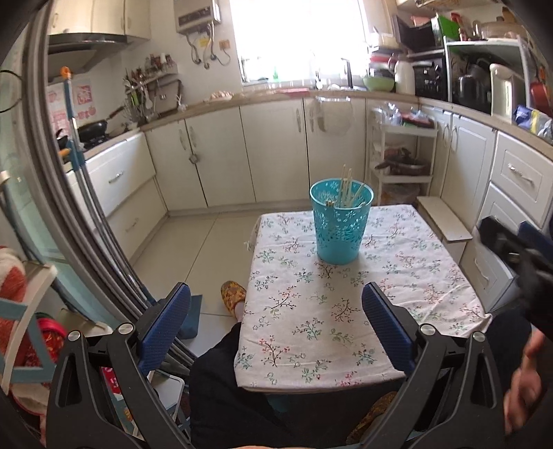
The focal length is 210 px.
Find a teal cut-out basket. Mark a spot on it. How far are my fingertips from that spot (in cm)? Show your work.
Where the fingertips would meet: at (275, 279), depth ≈ 13.1 cm
Teal cut-out basket: at (338, 226), depth ≈ 38.8 cm
Ahead = object depth − fingertip depth = 38.8 − 13.1 = 25.7 cm
Right of the fingertips ≈ 12.0 cm
Down from the fingertips ≈ -2.9 cm
Straight-line distance = √(ahead² + right² + down²) = √(25.7² + 12.0² + (-2.9)²) = 28.5 cm
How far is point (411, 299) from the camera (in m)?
0.339
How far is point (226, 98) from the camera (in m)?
1.142
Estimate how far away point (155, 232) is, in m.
1.396
